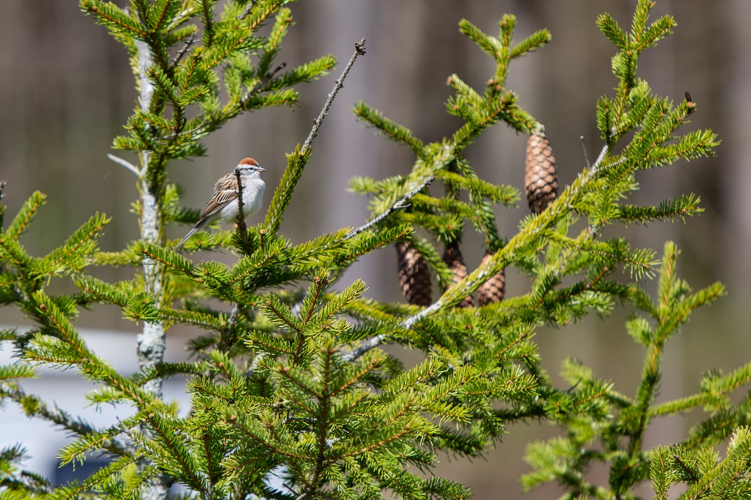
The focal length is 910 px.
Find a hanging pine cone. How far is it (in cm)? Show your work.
Position in the image: (540, 172)
Endpoints: (539, 126), (541, 211)
Apparent span = √((541 - 539)² + (211 - 126)²) = 85 px
Real span ≈ 10.5 cm
Depth = focal length × real span / apparent span = 910 × 10.5 / 85 = 112.4 cm
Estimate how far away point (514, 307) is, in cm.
106.9
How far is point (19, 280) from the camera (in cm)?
91.8
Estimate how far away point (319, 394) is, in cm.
78.0
